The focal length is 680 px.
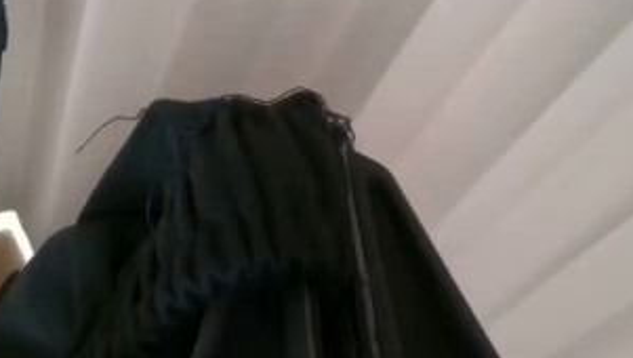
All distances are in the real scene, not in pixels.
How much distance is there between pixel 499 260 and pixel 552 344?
0.714ft

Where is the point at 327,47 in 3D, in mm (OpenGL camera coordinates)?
(14, 165, -876)

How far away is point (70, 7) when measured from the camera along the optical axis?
36.22 inches

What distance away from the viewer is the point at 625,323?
41.65 inches

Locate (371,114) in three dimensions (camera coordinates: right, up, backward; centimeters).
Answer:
(7.2, 8.3, -91.2)

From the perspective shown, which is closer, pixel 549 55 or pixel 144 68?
pixel 549 55

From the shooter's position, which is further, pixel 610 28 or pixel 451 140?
pixel 451 140

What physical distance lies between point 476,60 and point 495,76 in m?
0.032

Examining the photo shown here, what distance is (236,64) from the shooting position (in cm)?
92.1

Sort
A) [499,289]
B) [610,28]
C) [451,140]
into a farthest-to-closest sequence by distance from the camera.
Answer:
[499,289], [451,140], [610,28]

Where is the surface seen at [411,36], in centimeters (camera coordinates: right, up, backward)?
(11.0, 16.4, -81.3)

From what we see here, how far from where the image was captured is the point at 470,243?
1034mm

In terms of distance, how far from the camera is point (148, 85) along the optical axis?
1.052 metres

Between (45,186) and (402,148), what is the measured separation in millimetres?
645

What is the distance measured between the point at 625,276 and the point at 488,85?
0.375 meters

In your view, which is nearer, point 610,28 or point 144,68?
point 610,28

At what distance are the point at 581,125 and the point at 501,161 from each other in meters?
0.111

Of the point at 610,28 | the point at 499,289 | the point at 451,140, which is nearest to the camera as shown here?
the point at 610,28

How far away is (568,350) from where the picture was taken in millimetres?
1144

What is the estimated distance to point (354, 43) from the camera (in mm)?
855

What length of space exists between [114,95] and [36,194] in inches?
12.67

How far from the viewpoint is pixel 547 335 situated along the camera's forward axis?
1.131 metres

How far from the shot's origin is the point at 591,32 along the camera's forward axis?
0.755m
